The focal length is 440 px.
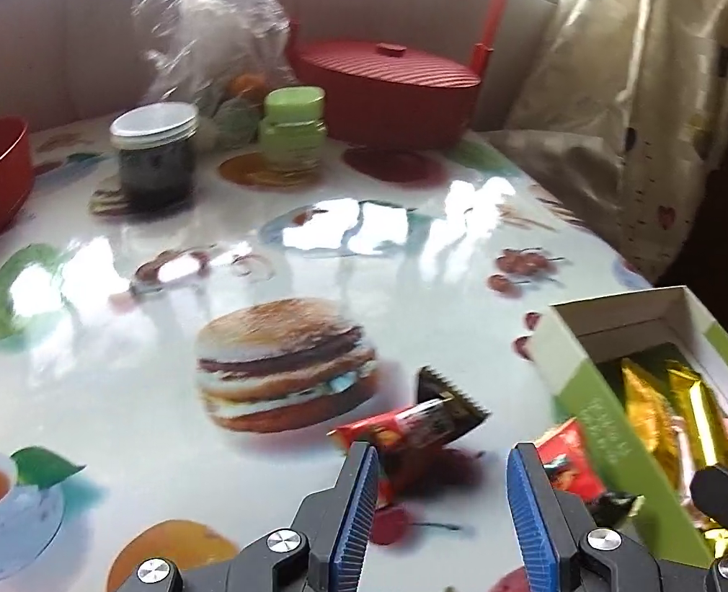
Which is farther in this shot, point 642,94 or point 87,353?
point 642,94

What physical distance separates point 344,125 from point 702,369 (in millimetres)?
380

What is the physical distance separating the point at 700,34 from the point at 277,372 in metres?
0.74

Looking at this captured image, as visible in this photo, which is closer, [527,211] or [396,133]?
[527,211]

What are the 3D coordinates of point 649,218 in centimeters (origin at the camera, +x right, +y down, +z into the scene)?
(44.2, -13.6, 59.1)

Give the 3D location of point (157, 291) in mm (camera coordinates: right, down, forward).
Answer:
(-123, -5, 244)

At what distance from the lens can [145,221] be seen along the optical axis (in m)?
0.29

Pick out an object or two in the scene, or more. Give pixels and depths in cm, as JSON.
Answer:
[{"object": "box", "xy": [594, 408], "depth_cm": 19.2}, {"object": "table", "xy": [154, 293], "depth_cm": 24.3}]

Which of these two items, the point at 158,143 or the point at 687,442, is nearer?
the point at 687,442

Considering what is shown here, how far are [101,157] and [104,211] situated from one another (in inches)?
4.36

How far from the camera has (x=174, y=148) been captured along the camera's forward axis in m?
0.30

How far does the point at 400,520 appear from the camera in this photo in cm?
16.6

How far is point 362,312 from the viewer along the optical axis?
0.824 feet

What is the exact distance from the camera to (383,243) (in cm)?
30.3

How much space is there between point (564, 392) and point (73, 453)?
0.817 feet

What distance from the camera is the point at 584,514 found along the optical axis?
78 mm

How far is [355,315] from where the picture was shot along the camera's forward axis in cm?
24.9

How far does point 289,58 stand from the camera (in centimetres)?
41.6
